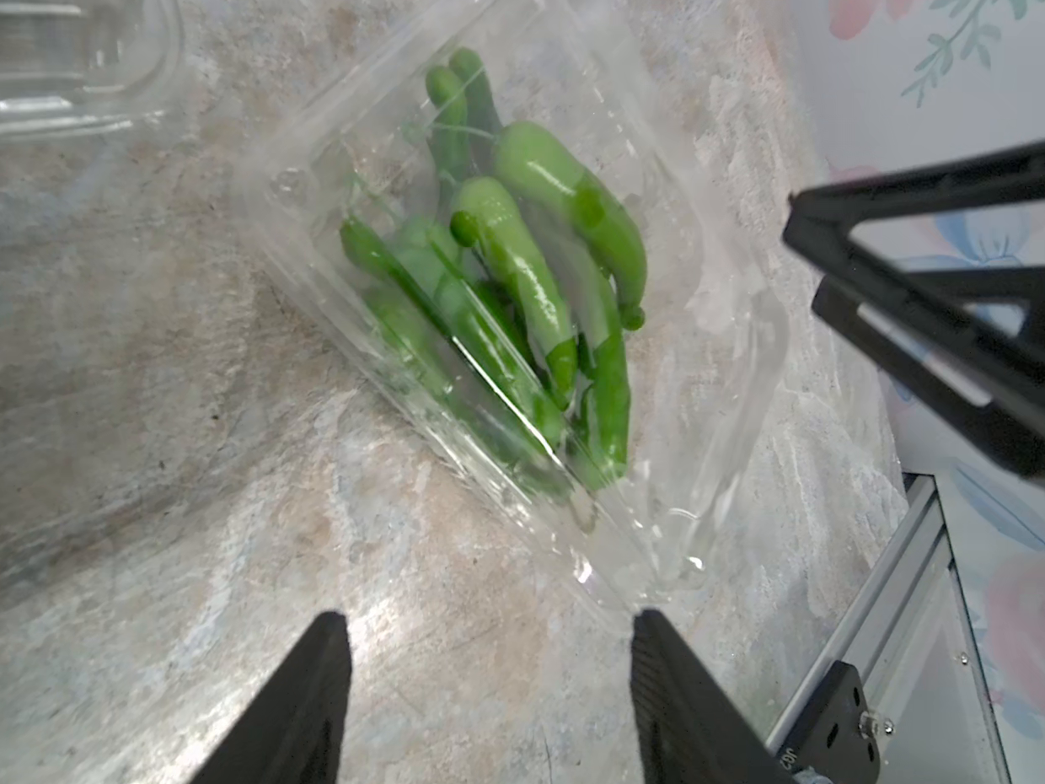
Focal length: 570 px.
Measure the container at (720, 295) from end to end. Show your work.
Actual size ≈ 26.5 cm
Edges: (376, 47), (733, 494)
Apparent size = √((733 - 376)² + (494 - 47)²) = 572 px
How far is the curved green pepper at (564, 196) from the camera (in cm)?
19.8
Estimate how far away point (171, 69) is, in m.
0.159
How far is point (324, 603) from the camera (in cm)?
17.1
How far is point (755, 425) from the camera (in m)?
0.325
